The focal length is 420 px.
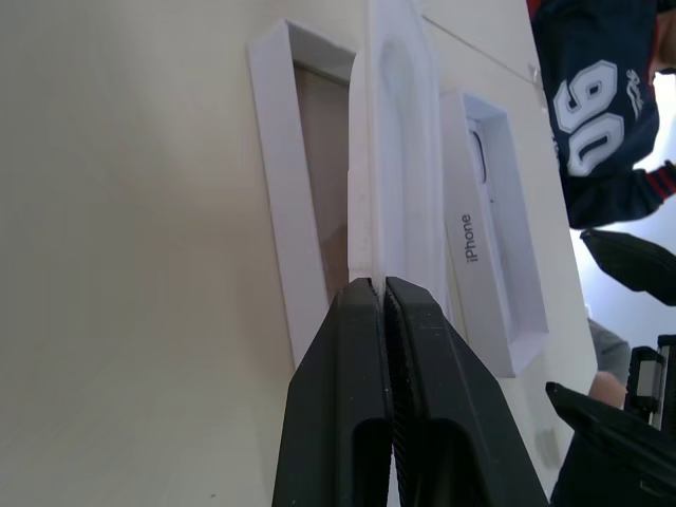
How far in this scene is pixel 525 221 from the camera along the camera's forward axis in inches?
13.42

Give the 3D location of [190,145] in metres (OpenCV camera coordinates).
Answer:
(-0.052, -0.038, 0.144)

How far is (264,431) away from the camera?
0.150 meters

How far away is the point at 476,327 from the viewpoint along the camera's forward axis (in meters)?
0.280

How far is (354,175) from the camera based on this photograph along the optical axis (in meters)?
0.106

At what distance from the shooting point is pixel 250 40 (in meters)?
0.173

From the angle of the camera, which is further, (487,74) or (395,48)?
(487,74)

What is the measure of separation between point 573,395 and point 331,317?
0.466 feet

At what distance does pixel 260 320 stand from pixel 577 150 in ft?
2.731

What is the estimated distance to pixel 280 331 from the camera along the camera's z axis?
0.162m

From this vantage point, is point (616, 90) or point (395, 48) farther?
point (616, 90)

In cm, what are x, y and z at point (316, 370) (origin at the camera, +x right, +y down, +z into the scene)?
(-0.4, 1.9, 6.7)

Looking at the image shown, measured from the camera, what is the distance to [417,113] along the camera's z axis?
0.496ft

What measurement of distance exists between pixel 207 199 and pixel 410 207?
7.2cm

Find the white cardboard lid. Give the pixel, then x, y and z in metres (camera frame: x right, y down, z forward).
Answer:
(466,241), at (0.084, -0.008, 0.276)

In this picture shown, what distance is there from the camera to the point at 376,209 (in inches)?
3.77

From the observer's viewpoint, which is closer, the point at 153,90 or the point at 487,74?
the point at 153,90

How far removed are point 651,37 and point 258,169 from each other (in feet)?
3.038
